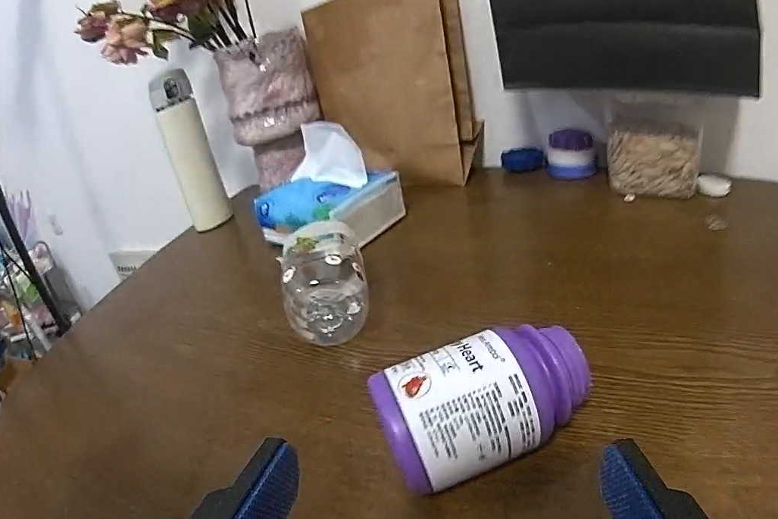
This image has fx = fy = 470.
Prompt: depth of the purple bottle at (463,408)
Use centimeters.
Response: 19.1 cm

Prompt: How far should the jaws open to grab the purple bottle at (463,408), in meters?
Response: 0.059 m

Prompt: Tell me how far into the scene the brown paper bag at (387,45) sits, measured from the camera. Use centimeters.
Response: 48.1 cm

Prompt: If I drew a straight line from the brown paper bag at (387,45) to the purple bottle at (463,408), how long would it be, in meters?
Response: 0.468 m

